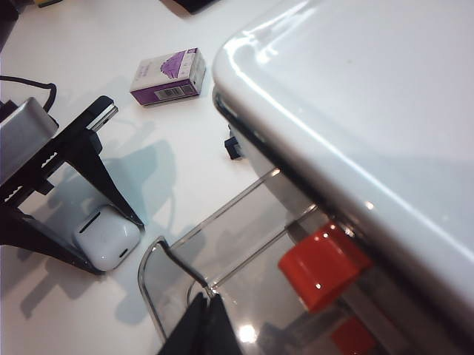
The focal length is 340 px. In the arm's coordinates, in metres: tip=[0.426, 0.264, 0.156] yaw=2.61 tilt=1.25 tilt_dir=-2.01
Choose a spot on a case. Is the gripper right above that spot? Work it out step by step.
Case: pixel (107, 237)
Going straight down, the gripper lands: below the image
Gap right in the image ~ -0.131 m
Gap up in the image ~ 0.097 m
Image right, in the arm's axes = (cos(yaw), sin(yaw)) = (cos(2.61), sin(2.61)) = (-0.862, 0.507)
Image up, in the arm's axes = (-sin(yaw), cos(yaw)) = (-0.507, -0.862)
Move = gap right * image right + gap up * image up = -0.131 * (-0.862, 0.507) + 0.097 * (-0.507, -0.862) = (0.064, -0.150) m
Target = tip + move = (0.426, 0.264) + (0.064, -0.150) = (0.490, 0.114) m
Length of the move = sqrt(0.064**2 + (-0.150)**2) = 0.163 m
Lined up (within 0.02 m)? 0.163 >= 0.02, so no
